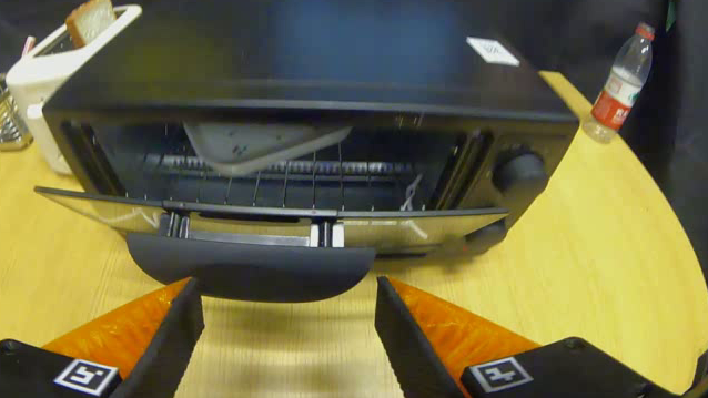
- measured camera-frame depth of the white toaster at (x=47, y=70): 22.0 cm
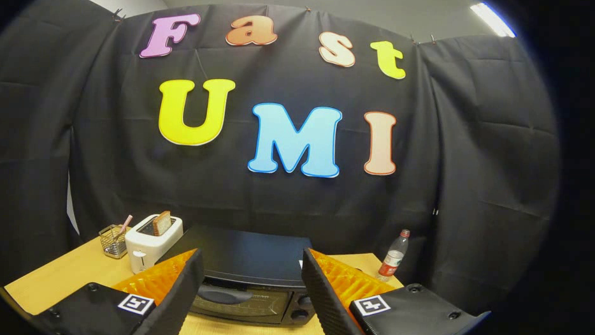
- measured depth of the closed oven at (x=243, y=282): 29.4 cm
